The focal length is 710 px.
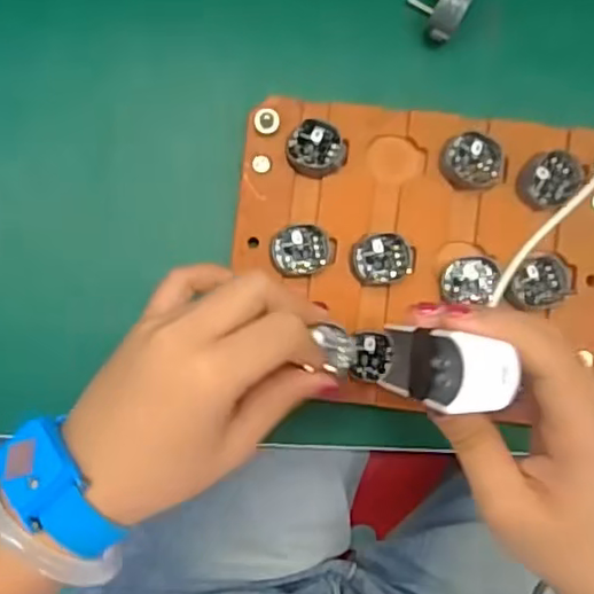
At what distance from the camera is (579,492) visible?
0.269m

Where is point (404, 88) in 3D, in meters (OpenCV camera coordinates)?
(0.056, -0.110, 0.385)

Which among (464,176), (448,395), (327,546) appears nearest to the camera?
(448,395)

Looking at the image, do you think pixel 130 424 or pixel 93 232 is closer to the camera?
pixel 130 424

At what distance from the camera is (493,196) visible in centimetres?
36.9

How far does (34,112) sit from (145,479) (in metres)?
0.226

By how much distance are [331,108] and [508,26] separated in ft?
0.324

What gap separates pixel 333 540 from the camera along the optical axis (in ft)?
1.621

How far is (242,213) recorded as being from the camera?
0.363 m

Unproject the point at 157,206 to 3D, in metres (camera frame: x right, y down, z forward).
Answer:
(-0.077, -0.050, 0.388)

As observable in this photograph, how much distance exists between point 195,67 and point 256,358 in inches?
7.89

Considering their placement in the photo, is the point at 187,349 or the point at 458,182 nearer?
the point at 187,349

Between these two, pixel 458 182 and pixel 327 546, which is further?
pixel 327 546

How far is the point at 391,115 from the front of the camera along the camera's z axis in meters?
0.366

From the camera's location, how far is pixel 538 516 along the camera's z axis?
27.7cm

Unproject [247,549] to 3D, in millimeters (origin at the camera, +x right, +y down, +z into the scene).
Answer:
(-33, 164, 454)

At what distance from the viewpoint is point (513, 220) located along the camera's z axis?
1.205 ft

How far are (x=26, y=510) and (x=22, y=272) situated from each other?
15.6 centimetres

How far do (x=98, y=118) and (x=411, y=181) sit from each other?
173mm

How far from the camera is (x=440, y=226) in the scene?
1.210 feet

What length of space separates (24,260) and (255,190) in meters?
0.130

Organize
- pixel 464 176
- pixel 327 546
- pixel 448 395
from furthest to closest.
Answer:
1. pixel 327 546
2. pixel 464 176
3. pixel 448 395

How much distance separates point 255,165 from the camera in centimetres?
36.3
